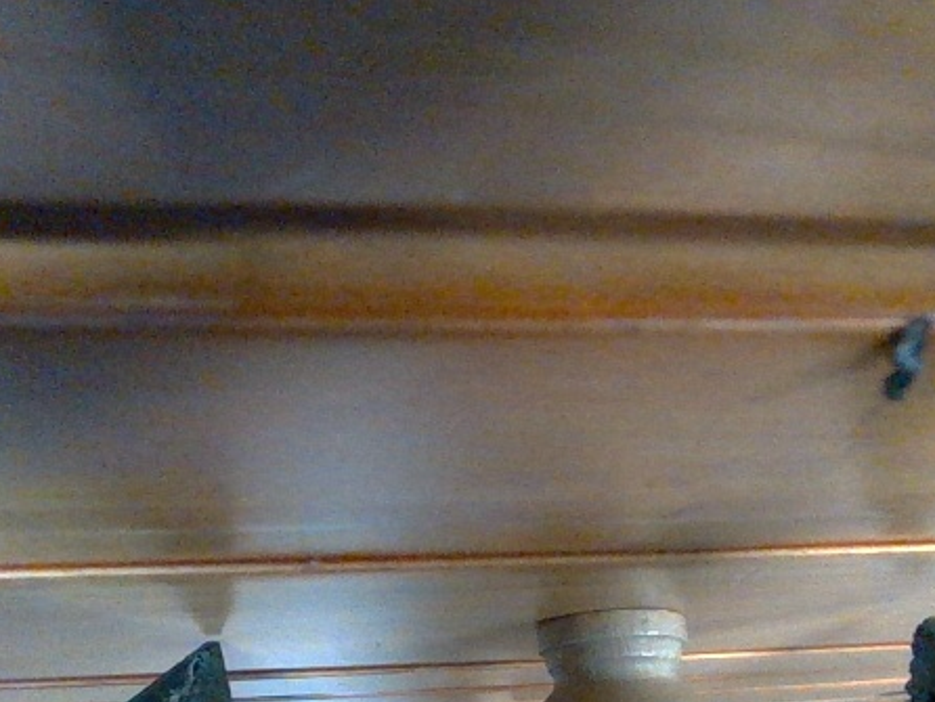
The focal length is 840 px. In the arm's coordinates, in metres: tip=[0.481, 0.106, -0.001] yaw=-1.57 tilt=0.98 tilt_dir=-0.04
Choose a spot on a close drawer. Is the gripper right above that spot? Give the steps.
Close drawer: pixel (447, 447)
Where the gripper would land: (553, 664)
Error right in the picture ≈ -0.015 m
Error up in the picture ≈ 0.004 m
Picture right, in the arm's axes = (cos(yaw), sin(yaw)) = (cos(-1.57), sin(-1.57)) = (0.001, -1.000)
Picture up, in the arm's axes = (-sin(yaw), cos(yaw)) = (1.000, 0.001)
Move = error right × picture right + error up × picture up = -0.015 × (0.001, -1.000) + 0.004 × (1.000, 0.001) = (0.004, 0.015) m
Target = tip + move = (0.481, 0.106) + (0.004, 0.015) = (0.485, 0.121) m
Distance to move = √(0.004² + 0.015²) = 0.016 m
Lined up (within 0.02 m)? 0.016 < 0.02, so yes
